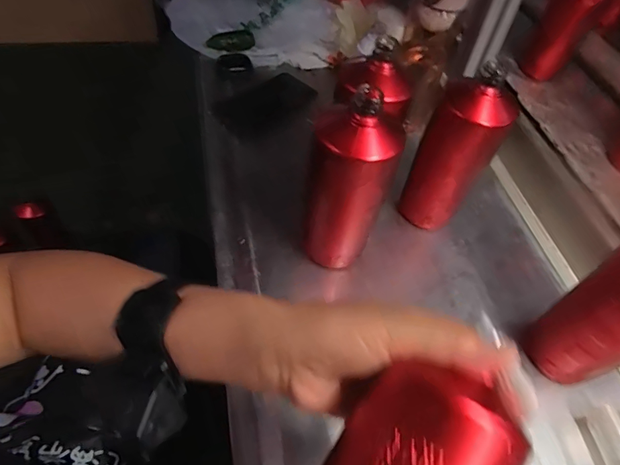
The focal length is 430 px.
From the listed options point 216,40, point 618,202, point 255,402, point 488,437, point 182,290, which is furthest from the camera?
point 216,40

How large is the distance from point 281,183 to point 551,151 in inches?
16.86

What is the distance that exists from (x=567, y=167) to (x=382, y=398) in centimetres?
58.5

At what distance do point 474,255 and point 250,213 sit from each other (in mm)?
279

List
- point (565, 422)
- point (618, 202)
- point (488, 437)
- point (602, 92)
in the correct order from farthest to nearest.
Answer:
1. point (602, 92)
2. point (618, 202)
3. point (565, 422)
4. point (488, 437)

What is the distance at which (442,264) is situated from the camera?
54.2cm

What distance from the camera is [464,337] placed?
21.0 centimetres

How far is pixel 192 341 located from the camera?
9.76 inches

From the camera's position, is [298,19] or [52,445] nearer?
[52,445]

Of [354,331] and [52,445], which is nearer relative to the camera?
[354,331]

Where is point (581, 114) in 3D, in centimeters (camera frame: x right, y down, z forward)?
(49.7, -21.6, 79.0)

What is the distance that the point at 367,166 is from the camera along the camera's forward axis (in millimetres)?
370

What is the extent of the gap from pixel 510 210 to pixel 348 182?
33.5 centimetres

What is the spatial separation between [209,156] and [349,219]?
9.93 inches

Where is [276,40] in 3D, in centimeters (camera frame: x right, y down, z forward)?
(-5.6, -32.2, 72.4)

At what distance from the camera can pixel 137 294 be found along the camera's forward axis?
0.900 ft

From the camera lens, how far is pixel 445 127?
0.444 m

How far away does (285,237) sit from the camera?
499 mm

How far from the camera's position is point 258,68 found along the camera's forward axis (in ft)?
2.318

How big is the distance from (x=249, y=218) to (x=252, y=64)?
1.085 feet

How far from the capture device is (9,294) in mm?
294

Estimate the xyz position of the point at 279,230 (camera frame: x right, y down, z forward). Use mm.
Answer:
(-35, -2, 496)

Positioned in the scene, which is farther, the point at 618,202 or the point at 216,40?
the point at 216,40
